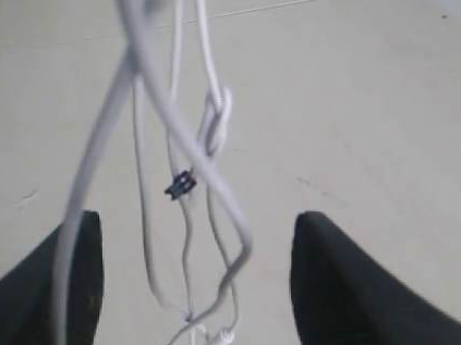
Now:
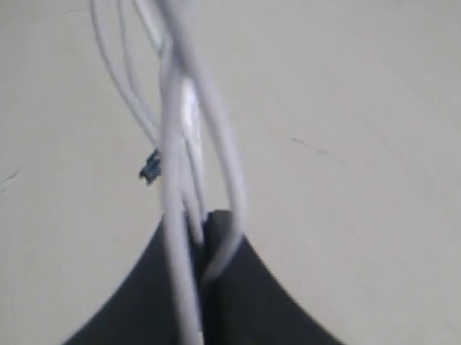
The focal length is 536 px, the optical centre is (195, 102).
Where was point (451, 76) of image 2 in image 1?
[449, 129]
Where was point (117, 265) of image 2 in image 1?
[126, 287]
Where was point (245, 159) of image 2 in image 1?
[251, 194]
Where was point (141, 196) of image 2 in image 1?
[151, 223]
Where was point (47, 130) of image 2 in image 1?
[64, 152]
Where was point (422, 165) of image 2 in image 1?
[418, 212]
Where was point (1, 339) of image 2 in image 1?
out of view
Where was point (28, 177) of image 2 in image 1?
[45, 197]
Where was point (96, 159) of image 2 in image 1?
[110, 184]
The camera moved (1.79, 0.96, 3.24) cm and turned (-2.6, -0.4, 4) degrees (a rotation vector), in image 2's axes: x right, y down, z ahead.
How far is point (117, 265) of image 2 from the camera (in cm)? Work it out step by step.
In image 1: (126, 287)
Lens distortion: small
With the camera's turn undone = (126, 287) rotated by (2.6, 0.4, -4) degrees = (143, 264)
Parallax in x = 143 - 117 = 26 px
Pixels from centre = 143 - 195 = -52 px
Depth = (focal length * move right - pixels from centre * move ahead) / parallax = (536 * 1.79 - (-52) * 3.24) / 26 = (959.44 - (-168.48)) / 26 = 1127.92 / 26 = 43.4 cm
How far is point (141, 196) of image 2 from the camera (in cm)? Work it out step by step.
In image 1: (151, 223)
Lens distortion: small
With the camera's turn undone = (151, 223) rotated by (2.6, 0.4, -4) degrees = (163, 200)
Parallax in x = 163 - 141 = 22 px
Pixels from centre = 163 - 195 = -32 px
Depth = (focal length * move right - pixels from centre * move ahead) / parallax = (536 * 1.79 - (-32) * 3.24) / 22 = (959.44 - (-103.68)) / 22 = 1063.12 / 22 = 48.3 cm
